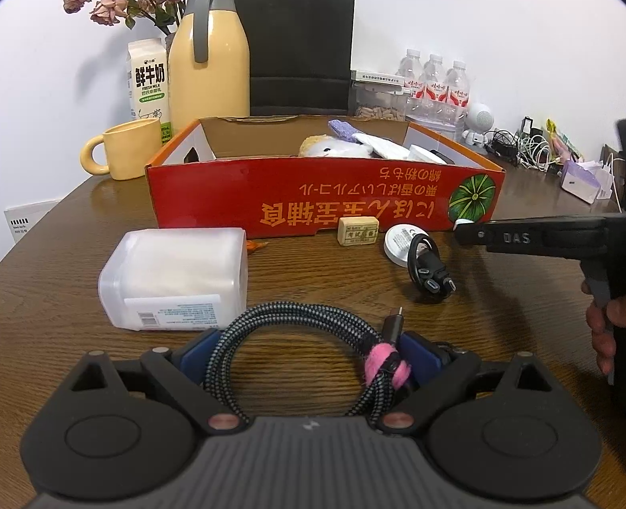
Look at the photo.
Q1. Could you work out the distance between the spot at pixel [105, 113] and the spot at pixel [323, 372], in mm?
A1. 824 millimeters

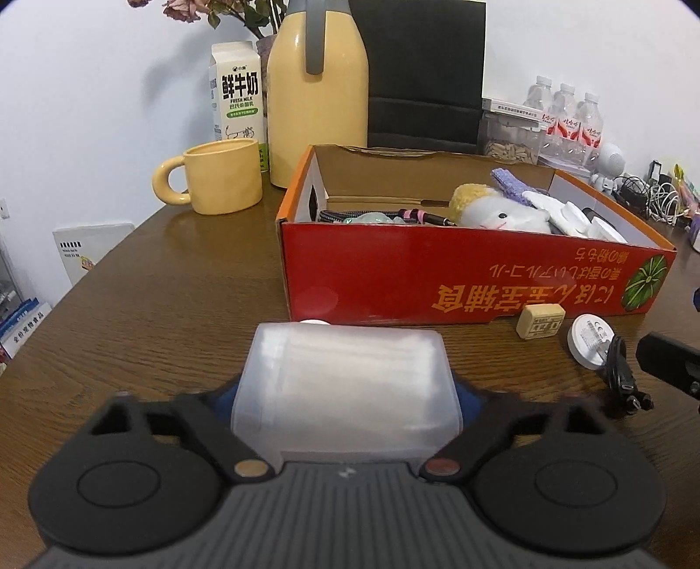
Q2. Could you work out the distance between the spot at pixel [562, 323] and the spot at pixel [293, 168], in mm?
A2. 349 millimeters

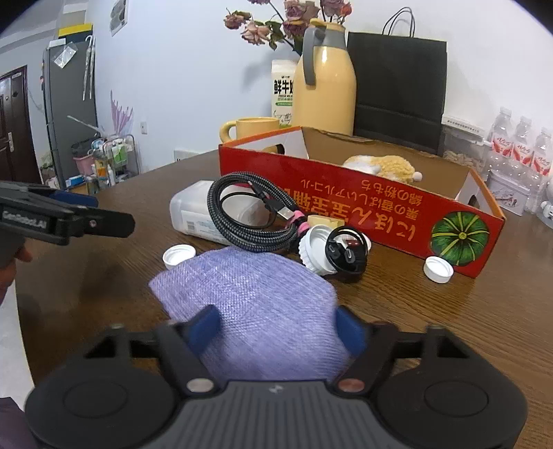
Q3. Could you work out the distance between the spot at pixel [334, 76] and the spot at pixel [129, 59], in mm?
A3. 1639 millimeters

